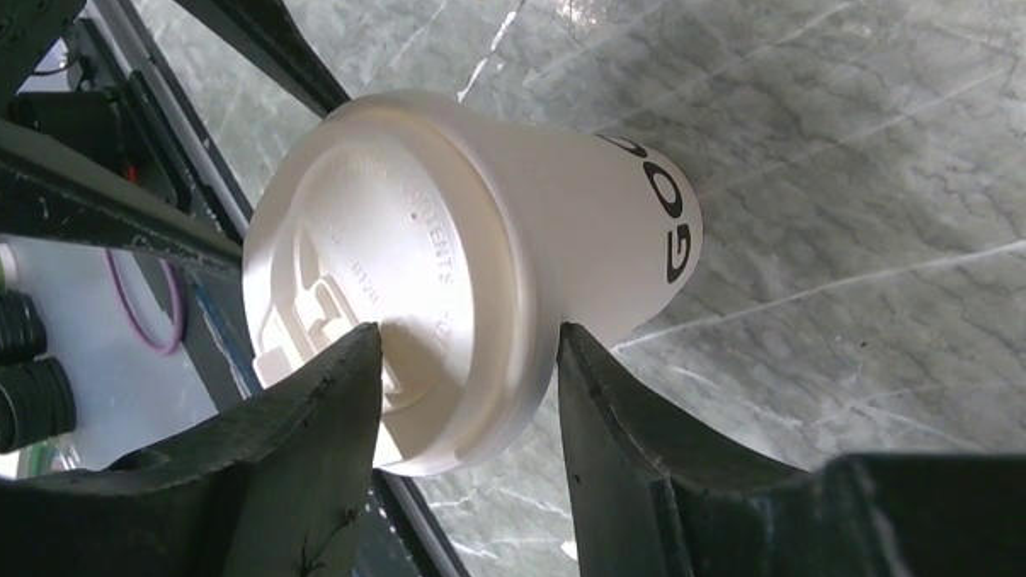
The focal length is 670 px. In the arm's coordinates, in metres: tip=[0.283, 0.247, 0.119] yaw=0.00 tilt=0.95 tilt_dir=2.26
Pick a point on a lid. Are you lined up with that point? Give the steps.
Lid: at (376, 227)
Spot straight below the gripper: (470, 336)
Gap right in the picture: about -0.011 m
Gap up in the picture: about 0.025 m
Picture right, in the arm's axes = (cos(yaw), sin(yaw)) = (cos(0.00), sin(0.00)) = (1.000, 0.000)
Picture up, in the arm's axes = (-sin(yaw), cos(yaw)) = (0.000, 1.000)
Move = gap right * picture right + gap up * picture up = -0.011 * (1.000, 0.000) + 0.025 * (0.000, 1.000) = (-0.011, 0.025) m
New position = tip + move = (0.283, 0.247) + (-0.011, 0.025) = (0.272, 0.272) m
Distance to move = sqrt((-0.011)^2 + 0.025^2) = 0.027 m
Lined up (within 0.02 m)? 0.027 >= 0.02, so no
